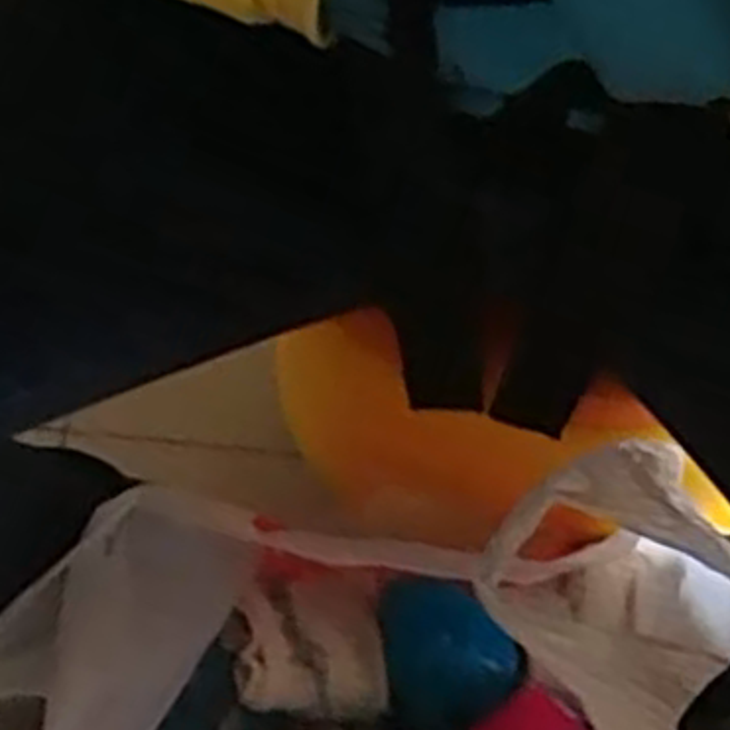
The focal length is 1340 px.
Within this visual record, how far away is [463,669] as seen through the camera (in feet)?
2.10

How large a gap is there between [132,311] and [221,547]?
7.49 inches

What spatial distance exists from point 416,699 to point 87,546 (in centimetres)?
18.0

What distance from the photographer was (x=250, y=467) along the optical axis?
2.526 ft

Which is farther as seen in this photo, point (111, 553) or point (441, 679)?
point (441, 679)

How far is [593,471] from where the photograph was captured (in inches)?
19.22

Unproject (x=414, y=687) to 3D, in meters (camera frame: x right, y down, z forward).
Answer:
(0.024, 0.158, 0.650)

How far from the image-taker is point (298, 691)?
65.8 centimetres

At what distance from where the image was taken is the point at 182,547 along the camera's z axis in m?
0.60

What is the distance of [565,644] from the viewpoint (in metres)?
0.44

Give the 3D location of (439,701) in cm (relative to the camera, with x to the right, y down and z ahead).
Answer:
(3.6, 16.1, 63.6)

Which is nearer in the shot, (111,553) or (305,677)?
(111,553)

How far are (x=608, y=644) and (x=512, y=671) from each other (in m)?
0.22

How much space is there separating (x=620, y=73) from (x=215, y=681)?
471 millimetres

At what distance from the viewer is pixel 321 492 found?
774 mm

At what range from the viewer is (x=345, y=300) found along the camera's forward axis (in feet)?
1.65

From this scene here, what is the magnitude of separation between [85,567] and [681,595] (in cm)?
26.2

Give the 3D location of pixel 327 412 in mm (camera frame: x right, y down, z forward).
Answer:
(-18, 24, 681)

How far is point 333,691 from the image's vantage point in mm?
660

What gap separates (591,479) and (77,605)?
22.0 cm

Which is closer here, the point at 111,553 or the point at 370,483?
the point at 111,553
